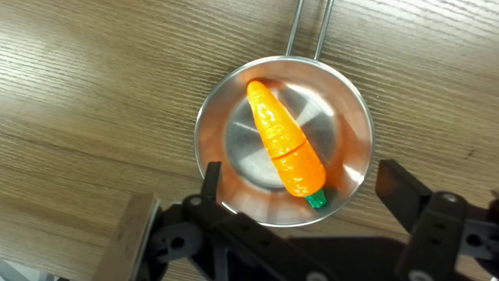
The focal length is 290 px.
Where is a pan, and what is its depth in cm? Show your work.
Location: (210, 132)
Edges: (194, 148), (360, 93)
Size in pixels = sqrt((360 - 194)^2 + (148 - 93)^2) = 175 px
Physical size ≈ 13.1 cm
Distance = focal length * physical size / size in pixels = 290 * 13.1 / 175 = 21.7 cm
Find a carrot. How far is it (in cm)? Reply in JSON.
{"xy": [280, 136], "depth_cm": 21.3}
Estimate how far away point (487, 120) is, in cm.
23.1
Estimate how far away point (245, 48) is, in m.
0.228
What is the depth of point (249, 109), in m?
0.239
